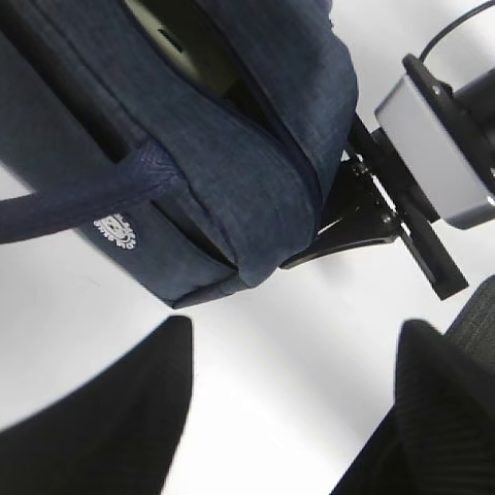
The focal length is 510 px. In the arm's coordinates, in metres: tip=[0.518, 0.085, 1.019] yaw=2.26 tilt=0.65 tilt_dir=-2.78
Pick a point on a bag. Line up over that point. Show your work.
Bag: at (218, 124)
Where the gripper would land: (206, 357)
Offset right in the image ≈ -0.019 m, ignoring height (the point only appears right of the landing spot because of the viewpoint)
Offset up in the image ≈ 0.083 m
Image right, in the arm's axes = (cos(yaw), sin(yaw)) = (cos(2.26), sin(2.26)) = (-0.636, 0.772)
Image up, in the arm's axes = (-sin(yaw), cos(yaw)) = (-0.772, -0.636)
Move = offset right × image right + offset up × image up = -0.019 × (-0.636, 0.772) + 0.083 × (-0.772, -0.636) = (-0.052, -0.067) m
Goal = tip + move = (0.518, 0.085) + (-0.052, -0.067) = (0.466, 0.018) m
Length of the move = √((-0.052)² + (-0.067)²) = 0.085 m
Already lined up (within 0.02 m)? 0.085 ≥ 0.02, so no
